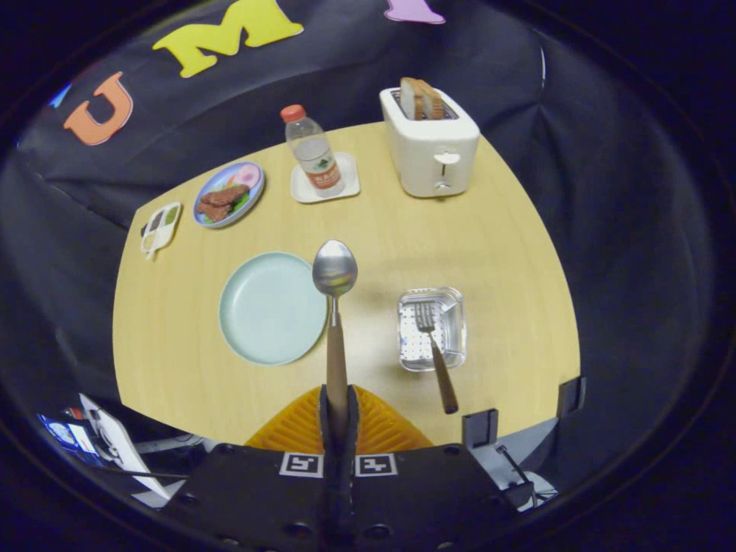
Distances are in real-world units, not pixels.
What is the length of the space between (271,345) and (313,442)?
1.041 feet

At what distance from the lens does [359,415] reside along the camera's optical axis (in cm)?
9.8

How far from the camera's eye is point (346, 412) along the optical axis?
0.346ft

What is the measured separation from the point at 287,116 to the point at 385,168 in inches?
10.28

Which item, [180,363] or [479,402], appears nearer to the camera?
[479,402]

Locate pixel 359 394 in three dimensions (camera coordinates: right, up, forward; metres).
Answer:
(-0.003, -0.075, 0.122)

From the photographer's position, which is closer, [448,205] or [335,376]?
[335,376]

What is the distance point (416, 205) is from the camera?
0.425 metres

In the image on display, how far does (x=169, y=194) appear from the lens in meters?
0.566

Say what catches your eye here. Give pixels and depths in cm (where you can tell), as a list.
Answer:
- spoon (333,307)
- bottle (313,156): 32.6 cm
- white toaster (432,149): 28.5 cm
- round wooden table (497,254): 37.2 cm
- wire cutlery holder (432,328)
- pale green plate (271,307): 38.1 cm

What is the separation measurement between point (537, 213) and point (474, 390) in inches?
15.30

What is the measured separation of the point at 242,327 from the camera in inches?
14.65

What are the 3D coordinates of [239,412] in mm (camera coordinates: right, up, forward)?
(-218, -275, 324)

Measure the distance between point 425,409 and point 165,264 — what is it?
2.161 ft

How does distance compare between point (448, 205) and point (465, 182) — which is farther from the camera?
point (448, 205)

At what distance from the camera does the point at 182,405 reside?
333mm

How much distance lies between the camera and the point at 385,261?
0.392 meters

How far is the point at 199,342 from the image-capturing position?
37.7 cm
